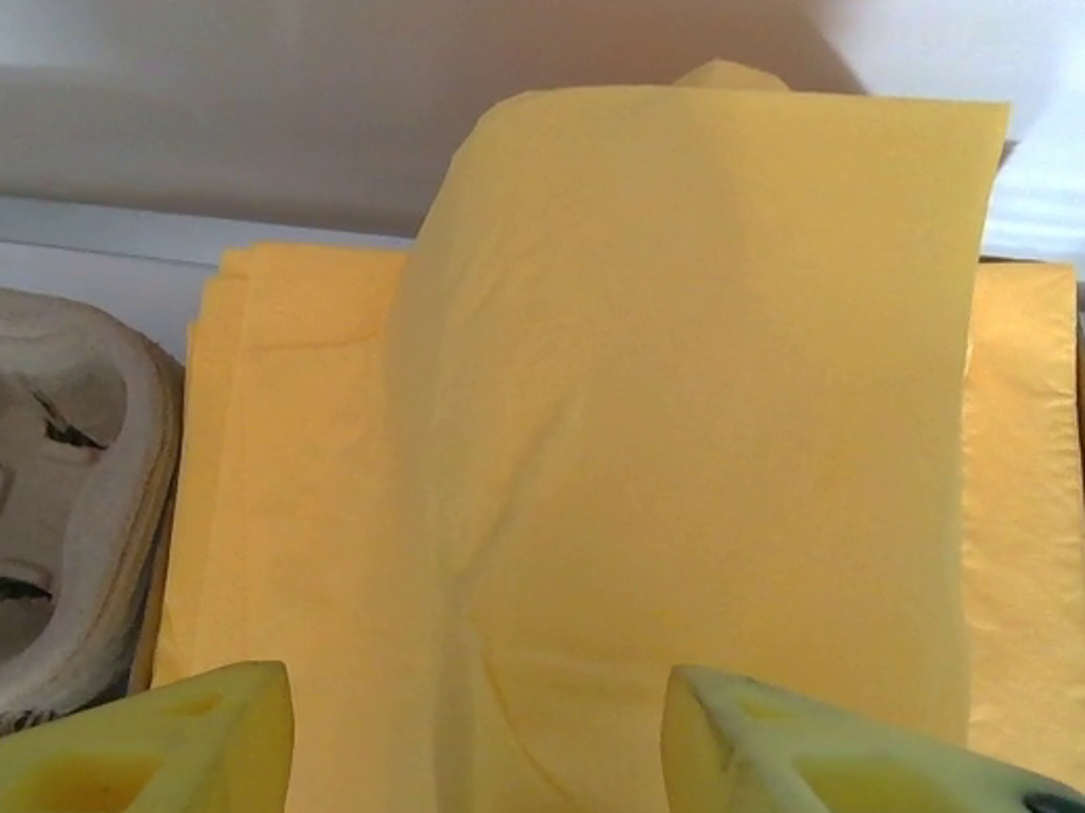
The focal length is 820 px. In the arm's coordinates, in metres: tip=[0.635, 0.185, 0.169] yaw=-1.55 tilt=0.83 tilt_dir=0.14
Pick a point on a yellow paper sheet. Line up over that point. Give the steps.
Yellow paper sheet: at (1040, 717)
Going straight down, the gripper lands at: (530, 706)
Offset right in the image ≈ 0.101 m
Offset up in the image ≈ -0.002 m
Image right, in the arm's axes = (cos(yaw), sin(yaw)) = (cos(-1.55), sin(-1.55)) = (0.021, -1.000)
Image up, in the arm's axes = (-sin(yaw), cos(yaw)) = (1.000, 0.021)
Move = offset right * image right + offset up * image up = 0.101 * (0.021, -1.000) + (-0.002) * (1.000, 0.021) = (0.000, -0.101) m
Goal = tip + move = (0.635, 0.185) + (0.000, -0.101) = (0.635, 0.084) m
Length of the move = sqrt(0.000^2 + (-0.101)^2) = 0.101 m
Lined up already (within 0.02 m)? 0.101 >= 0.02, so no
